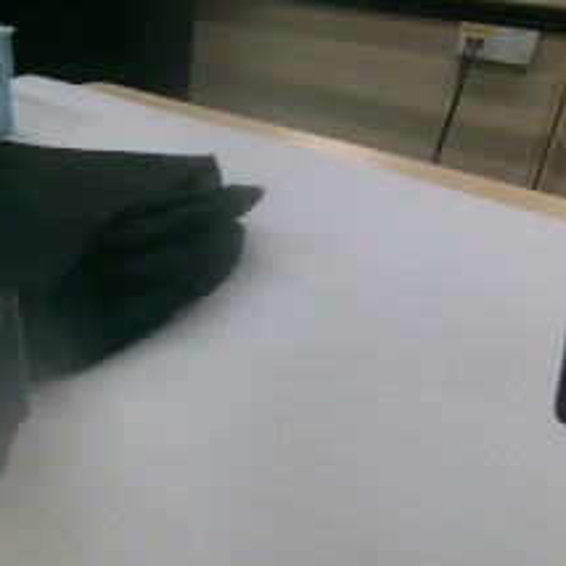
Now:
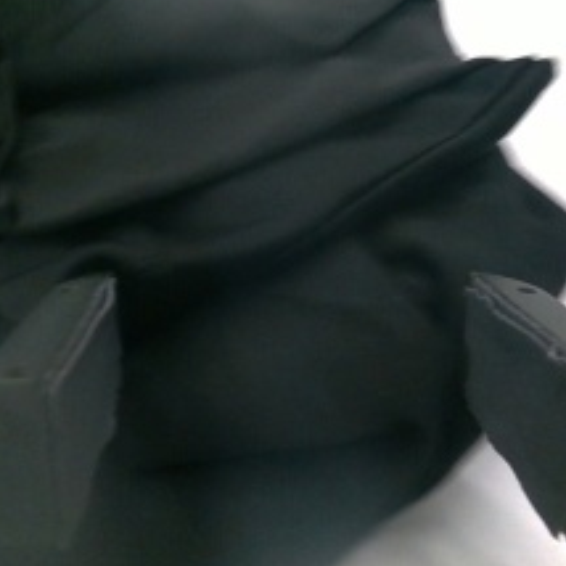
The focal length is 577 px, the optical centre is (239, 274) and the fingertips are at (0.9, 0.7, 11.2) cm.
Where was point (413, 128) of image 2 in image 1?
[199, 207]
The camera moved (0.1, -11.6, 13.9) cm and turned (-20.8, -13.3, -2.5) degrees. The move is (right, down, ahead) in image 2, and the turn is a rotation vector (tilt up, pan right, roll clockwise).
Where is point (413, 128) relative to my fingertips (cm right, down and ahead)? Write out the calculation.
In image 1: (199, 207)
Lens distortion: small
With the camera's turn undone = (199, 207) rotated by (20.8, 13.3, 2.5) degrees = (347, -28)
Disparity in y = -28 - 128 = -156 px
Pixels from centre = -28 - 274 = -302 px
Depth = (focal length · move down - pixels from centre · move ahead) / disparity = (577 · (-11.6) - (-302) · 13.9) / (-156) = (-6693.2 - (-4197.8)) / (-156) = -2495.4 / (-156) = 16.0 cm
Right of the camera = (x - centre x) · depth / focal length = (413 - 239) · 16.0 / 577 = 4.8 cm
Down from the camera = (y - centre y) · depth / focal length = (128 - 274) · 16.0 / 577 = -4.0 cm
From the fingertips = (right, down, depth) - fingertips = (4.8, -4.0, 16.0) - (0.9, 0.7, 11.2) = (3.9, -4.7, 4.8) cm
Between the fingers? no
